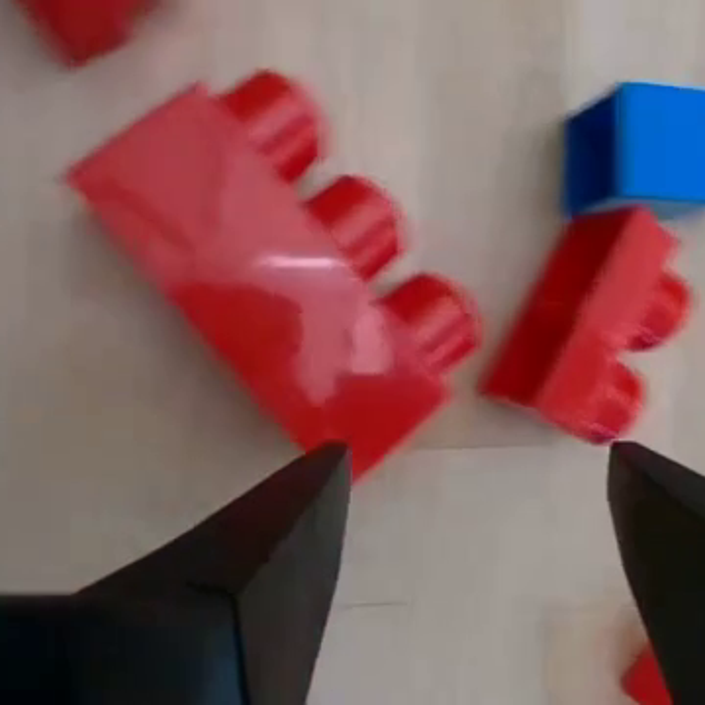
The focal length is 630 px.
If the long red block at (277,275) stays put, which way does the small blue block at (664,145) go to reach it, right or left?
left
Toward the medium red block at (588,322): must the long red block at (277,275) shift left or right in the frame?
right
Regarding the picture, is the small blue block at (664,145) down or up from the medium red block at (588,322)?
up
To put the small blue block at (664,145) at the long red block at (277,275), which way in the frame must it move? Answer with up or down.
down
